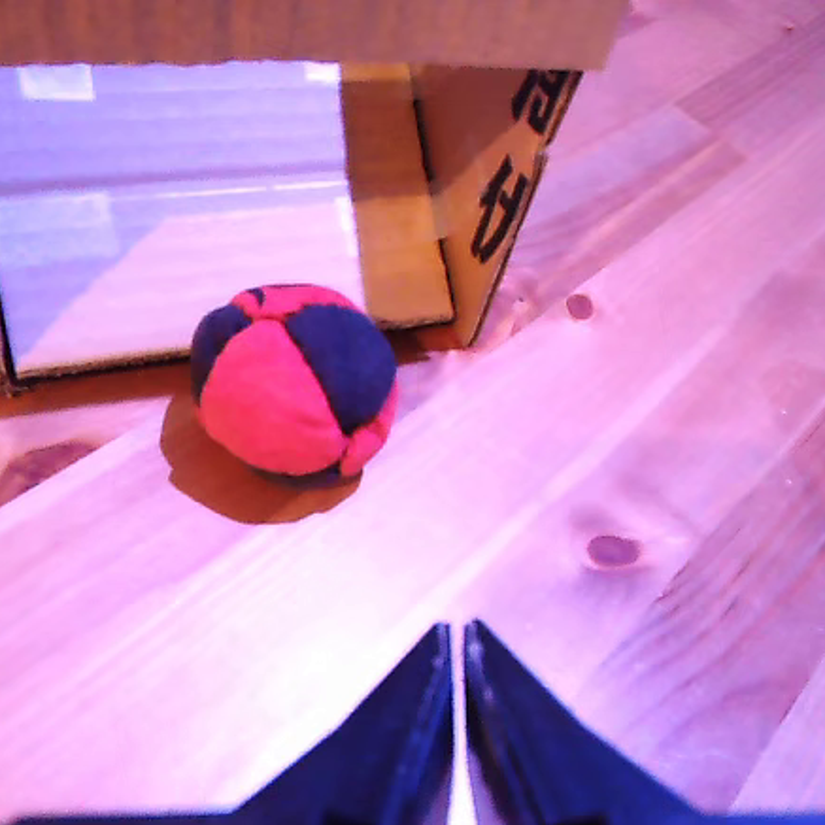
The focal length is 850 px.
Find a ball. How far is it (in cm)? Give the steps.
Pixel: (293, 369)
Opposite edges: (193, 386), (395, 386)
Apparent span = 395 - 193 = 202 px
True span ≈ 5.3 cm
Depth = focal length * true span / apparent span = 850 * 5.3 / 202 = 22.3 cm
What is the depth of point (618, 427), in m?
0.288
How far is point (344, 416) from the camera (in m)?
0.217
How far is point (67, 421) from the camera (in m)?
0.241
